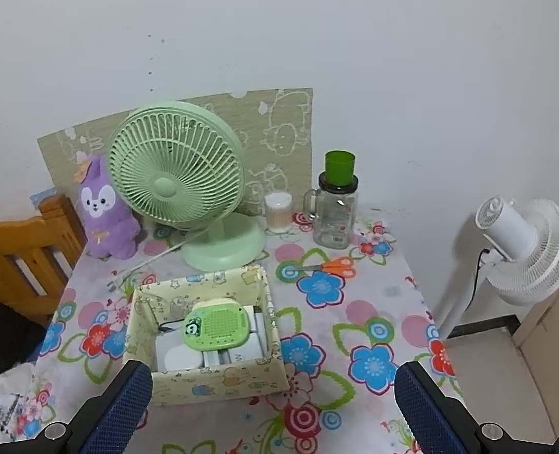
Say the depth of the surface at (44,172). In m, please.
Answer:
0.584 m.
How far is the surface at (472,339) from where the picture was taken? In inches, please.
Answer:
47.1 in.
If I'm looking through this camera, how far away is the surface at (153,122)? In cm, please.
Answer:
37.7 cm.
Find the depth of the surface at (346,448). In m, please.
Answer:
0.317 m.
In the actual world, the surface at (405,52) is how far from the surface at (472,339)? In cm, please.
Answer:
126.1 cm.
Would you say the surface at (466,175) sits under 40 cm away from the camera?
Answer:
No.
